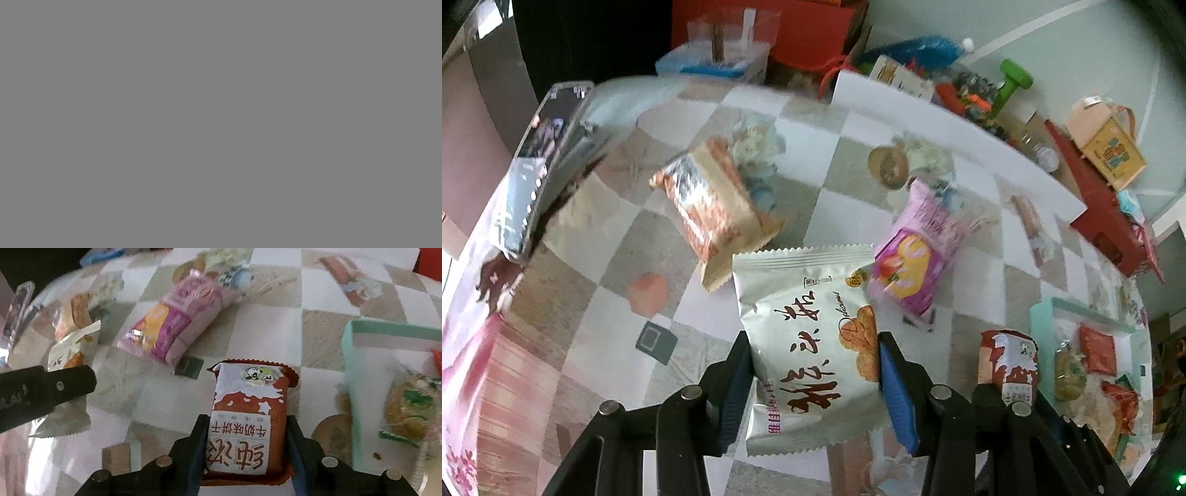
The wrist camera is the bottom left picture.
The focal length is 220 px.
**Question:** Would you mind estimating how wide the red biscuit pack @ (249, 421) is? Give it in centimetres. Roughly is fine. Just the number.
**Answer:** 4

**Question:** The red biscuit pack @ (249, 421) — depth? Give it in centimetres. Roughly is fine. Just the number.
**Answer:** 10

